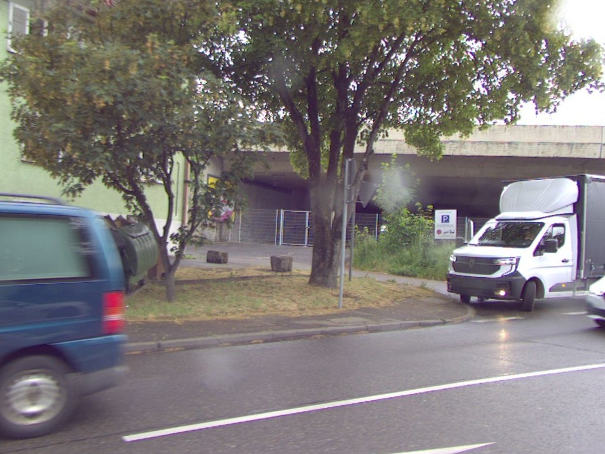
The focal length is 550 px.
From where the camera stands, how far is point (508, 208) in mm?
15002

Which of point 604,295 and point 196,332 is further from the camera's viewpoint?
point 604,295

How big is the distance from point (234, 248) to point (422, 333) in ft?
62.5

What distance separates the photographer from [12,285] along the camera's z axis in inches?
155

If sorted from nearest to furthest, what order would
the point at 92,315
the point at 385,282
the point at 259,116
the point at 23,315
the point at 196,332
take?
1. the point at 23,315
2. the point at 92,315
3. the point at 196,332
4. the point at 259,116
5. the point at 385,282

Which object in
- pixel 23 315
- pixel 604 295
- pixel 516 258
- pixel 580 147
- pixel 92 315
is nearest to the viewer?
pixel 23 315

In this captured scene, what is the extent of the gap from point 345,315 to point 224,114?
13.7ft

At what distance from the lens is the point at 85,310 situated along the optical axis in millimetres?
4284

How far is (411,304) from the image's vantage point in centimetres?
1253

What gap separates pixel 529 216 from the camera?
14626mm

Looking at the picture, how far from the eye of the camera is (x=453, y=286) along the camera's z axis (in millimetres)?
14168

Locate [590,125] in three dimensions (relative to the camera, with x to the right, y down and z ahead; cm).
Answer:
(1582, -541, 3303)

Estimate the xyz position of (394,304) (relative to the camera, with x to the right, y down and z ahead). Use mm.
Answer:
(1949, 1629, 12228)

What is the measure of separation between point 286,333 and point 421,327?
8.41ft

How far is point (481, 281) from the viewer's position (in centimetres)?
1371

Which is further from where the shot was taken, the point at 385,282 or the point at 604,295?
the point at 385,282

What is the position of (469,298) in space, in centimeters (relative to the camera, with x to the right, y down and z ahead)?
(409, 173, 1424)

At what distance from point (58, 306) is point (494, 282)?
1138cm

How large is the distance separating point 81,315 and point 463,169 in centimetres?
3396

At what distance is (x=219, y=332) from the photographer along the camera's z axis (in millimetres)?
8433

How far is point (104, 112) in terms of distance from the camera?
8026 millimetres

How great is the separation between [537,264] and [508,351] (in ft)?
22.3

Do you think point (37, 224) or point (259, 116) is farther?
point (259, 116)
